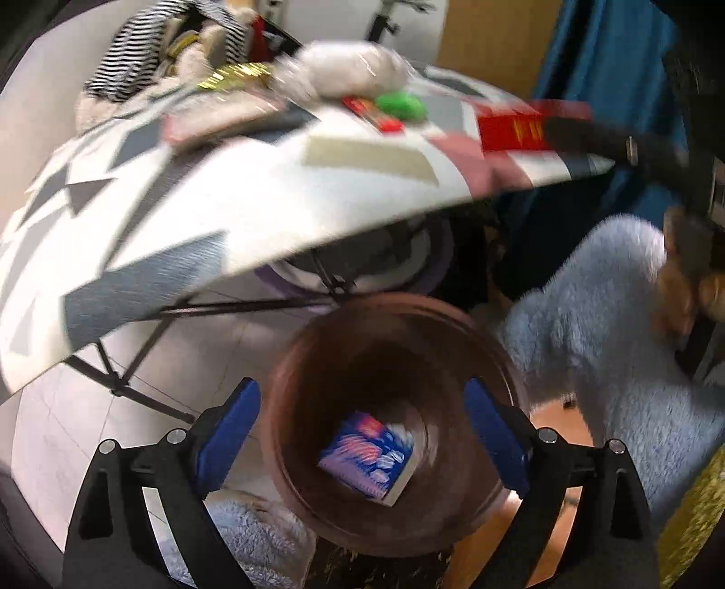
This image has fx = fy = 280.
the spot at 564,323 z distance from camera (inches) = 9.4
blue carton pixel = 369,458
